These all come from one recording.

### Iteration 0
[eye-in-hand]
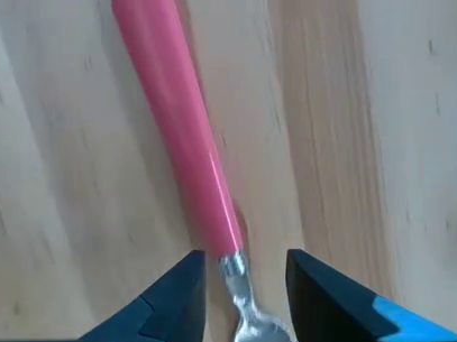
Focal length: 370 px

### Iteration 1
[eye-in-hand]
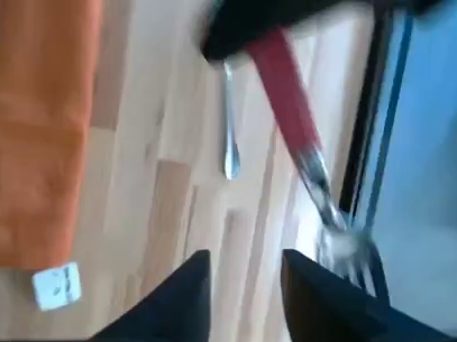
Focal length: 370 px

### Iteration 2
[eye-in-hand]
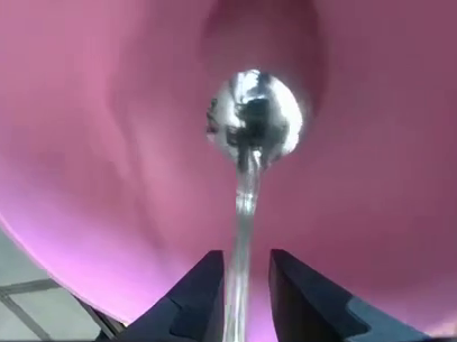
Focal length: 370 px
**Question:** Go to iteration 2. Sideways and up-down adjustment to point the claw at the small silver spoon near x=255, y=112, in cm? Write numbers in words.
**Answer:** right zero centimetres, up four centimetres

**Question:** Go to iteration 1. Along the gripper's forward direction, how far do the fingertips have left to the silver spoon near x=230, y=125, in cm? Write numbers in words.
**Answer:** thirty centimetres

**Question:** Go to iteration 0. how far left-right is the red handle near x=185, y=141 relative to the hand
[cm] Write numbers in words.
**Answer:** left two centimetres

